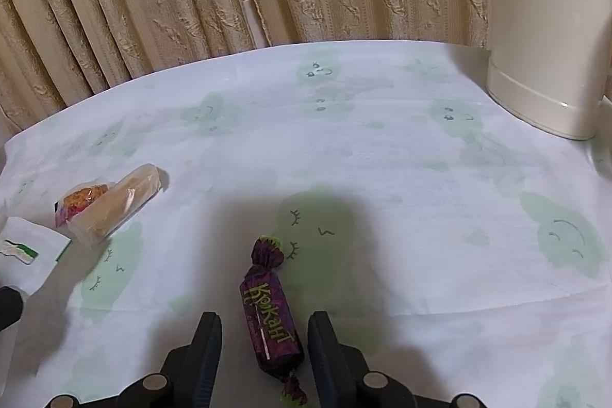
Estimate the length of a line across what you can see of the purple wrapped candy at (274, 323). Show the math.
Real size ~ 1.8 cm
Edge pixels: (248, 329), (293, 319)
Size in pixels = sqrt((293 - 248)**2 + (329 - 319)**2) = 46 px
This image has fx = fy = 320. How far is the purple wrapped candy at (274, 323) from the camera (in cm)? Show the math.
Distance from the camera = focal length * real size / size in pixels = 320 * 1.8 / 46 = 12.5 cm
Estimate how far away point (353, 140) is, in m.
0.205
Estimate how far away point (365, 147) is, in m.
0.198
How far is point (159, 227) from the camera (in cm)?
19.4
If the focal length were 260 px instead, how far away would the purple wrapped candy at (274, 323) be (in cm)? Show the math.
Distance from the camera = focal length * real size / size in pixels = 260 * 1.8 / 46 = 10.2 cm
